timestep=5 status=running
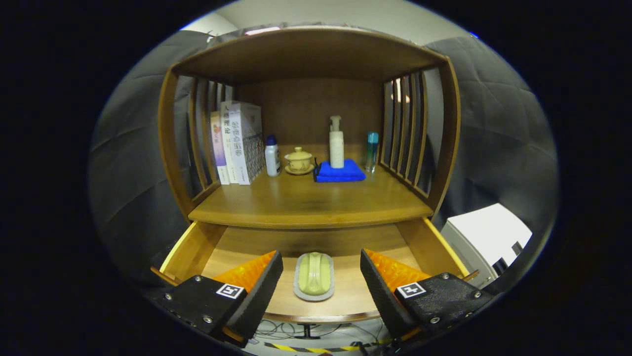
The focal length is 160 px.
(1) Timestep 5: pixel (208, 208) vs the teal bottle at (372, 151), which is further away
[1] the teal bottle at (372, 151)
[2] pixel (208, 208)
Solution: 1
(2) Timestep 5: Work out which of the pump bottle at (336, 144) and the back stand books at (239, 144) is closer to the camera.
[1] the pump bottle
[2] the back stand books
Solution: 2
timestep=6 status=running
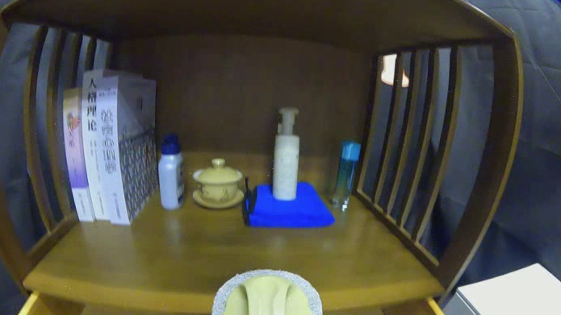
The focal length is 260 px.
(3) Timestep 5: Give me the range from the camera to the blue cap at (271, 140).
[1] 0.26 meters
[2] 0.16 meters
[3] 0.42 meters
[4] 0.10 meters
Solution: 3
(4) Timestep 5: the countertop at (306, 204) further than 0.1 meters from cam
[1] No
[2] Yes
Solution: 2
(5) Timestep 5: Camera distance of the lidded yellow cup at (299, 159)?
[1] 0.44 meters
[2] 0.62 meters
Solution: 1
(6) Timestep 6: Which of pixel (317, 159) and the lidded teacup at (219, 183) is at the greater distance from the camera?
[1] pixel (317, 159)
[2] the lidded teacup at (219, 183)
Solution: 1
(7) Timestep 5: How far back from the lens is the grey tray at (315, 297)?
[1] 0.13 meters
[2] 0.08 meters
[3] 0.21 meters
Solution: 3
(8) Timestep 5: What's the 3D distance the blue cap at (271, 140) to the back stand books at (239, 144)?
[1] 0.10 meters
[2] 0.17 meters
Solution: 1
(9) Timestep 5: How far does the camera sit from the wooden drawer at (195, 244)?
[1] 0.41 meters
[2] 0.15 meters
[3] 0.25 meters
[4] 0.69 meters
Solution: 3
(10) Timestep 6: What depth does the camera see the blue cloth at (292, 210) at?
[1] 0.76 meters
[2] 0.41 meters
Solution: 2
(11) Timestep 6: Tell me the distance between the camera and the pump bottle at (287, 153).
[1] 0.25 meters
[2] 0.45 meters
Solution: 2
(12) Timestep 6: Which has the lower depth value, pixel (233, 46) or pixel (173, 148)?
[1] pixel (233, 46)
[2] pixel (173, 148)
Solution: 2
